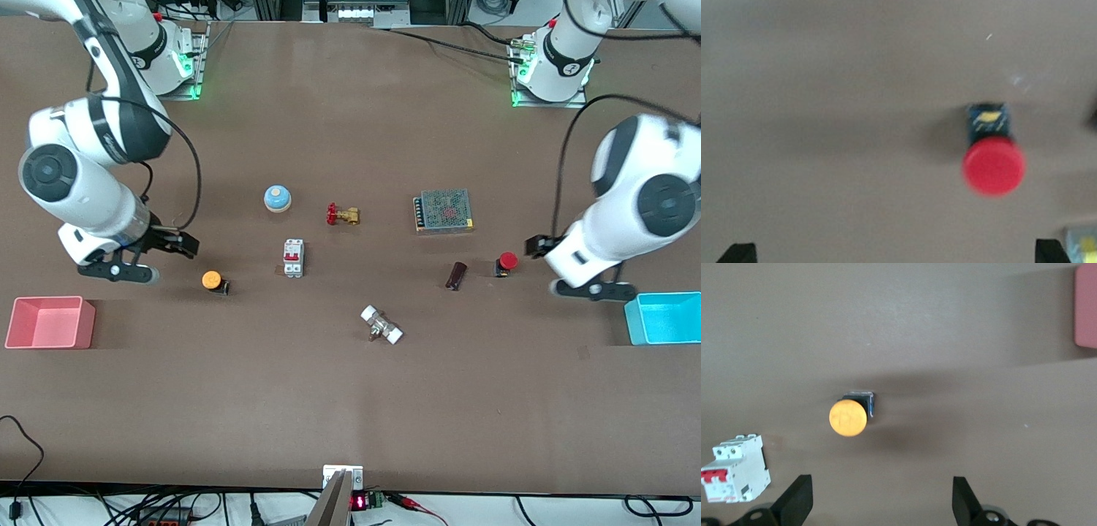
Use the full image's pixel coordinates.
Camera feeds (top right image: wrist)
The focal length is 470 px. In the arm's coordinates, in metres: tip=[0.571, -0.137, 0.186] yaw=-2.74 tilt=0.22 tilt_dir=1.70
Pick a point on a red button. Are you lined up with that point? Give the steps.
Red button: pixel (994, 165)
Going straight down, the gripper lands at: (929, 78)
Gap right in the image ≈ 0.044 m
Gap up in the image ≈ -0.033 m
Image right, in the arm's axes = (cos(yaw), sin(yaw)) = (cos(-2.74), sin(-2.74)) = (-0.920, -0.391)
Image up, in the arm's axes = (-sin(yaw), cos(yaw)) = (0.391, -0.920)
Move = gap right * image right + gap up * image up = 0.044 * (-0.920, -0.391) + (-0.033) * (0.391, -0.920) = (-0.053, 0.013) m
Target = tip + move = (0.571, -0.137) + (-0.053, 0.013) = (0.518, -0.124) m
Distance to move = sqrt((-0.053)^2 + 0.013^2) = 0.055 m
Lined up (within 0.02 m)? 0.055 >= 0.02, so no
